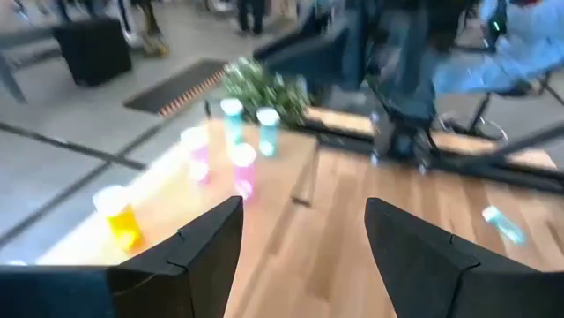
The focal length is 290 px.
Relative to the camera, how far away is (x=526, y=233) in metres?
0.503

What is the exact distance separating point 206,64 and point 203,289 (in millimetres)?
3834

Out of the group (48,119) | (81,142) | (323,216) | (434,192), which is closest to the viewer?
(323,216)

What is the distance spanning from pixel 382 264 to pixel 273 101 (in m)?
0.483

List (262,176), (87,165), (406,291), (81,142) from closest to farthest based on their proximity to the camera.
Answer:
(406,291)
(262,176)
(87,165)
(81,142)

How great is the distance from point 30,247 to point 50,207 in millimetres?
282

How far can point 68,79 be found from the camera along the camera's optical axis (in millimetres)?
3055

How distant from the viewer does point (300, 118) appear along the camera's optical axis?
577mm

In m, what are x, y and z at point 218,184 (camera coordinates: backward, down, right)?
(-0.361, 0.029, -0.082)

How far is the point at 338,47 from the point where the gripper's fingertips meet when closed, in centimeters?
19.8

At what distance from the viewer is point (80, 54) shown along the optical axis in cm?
272.0

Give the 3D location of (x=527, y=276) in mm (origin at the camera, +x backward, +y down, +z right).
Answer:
(-45, 18, 39)

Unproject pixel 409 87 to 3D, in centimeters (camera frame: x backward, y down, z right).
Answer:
(-24.1, -6.2, 10.7)

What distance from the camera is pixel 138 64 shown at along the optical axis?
346.6 centimetres

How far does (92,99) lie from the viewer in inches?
106.74

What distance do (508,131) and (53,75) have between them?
14.858 ft

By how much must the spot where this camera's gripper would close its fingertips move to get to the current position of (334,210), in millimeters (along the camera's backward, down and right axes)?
(-425, 73, 84)

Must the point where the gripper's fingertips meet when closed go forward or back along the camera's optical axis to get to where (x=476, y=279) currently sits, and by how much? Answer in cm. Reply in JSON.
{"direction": "back", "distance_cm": 5.4}

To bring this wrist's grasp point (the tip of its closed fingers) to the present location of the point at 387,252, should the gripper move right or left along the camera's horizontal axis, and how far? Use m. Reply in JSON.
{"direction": "right", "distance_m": 0.022}

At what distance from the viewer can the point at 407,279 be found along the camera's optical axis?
78mm

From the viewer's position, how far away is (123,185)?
5.845ft

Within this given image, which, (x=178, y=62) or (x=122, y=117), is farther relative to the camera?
(x=178, y=62)

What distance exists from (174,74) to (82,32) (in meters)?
0.902

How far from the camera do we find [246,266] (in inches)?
10.75

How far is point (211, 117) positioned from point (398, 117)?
393mm

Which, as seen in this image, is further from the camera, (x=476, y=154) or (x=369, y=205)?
(x=476, y=154)

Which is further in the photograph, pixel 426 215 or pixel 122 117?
pixel 122 117
